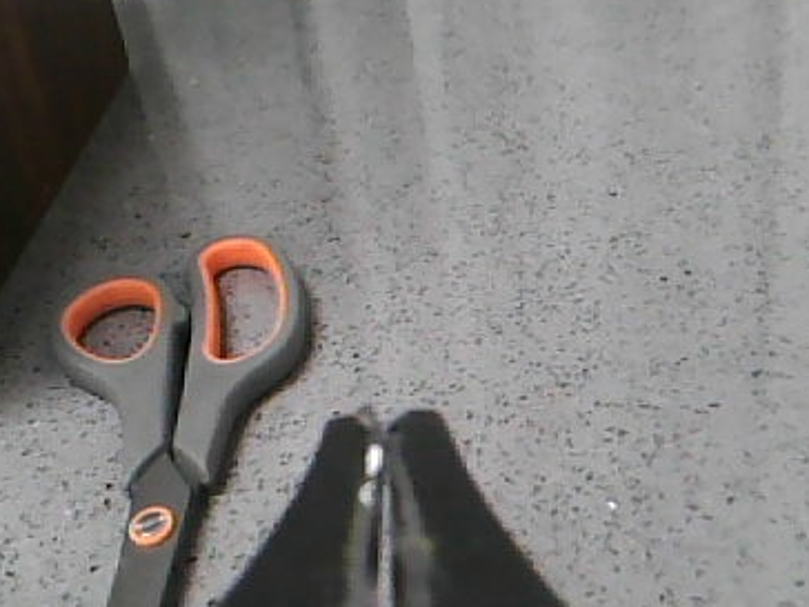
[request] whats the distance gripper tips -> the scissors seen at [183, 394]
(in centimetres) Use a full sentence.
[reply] The Euclidean distance from the gripper fingertips to the scissors seen at [183, 394] is 18.9 centimetres.
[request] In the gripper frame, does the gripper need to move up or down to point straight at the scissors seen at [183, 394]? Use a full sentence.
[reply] To aim directly at the scissors seen at [183, 394], the end effector must shift, in its own frame, down.
